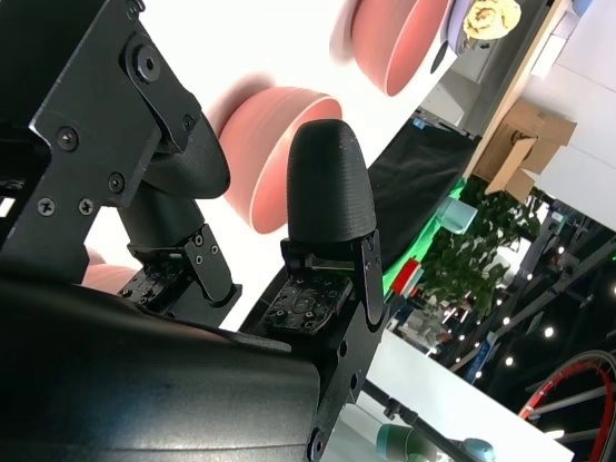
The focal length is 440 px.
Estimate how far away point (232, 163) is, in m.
0.326
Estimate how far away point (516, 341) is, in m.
4.631
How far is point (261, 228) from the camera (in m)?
0.366
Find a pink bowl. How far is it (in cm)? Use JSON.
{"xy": [258, 133], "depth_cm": 31.7}
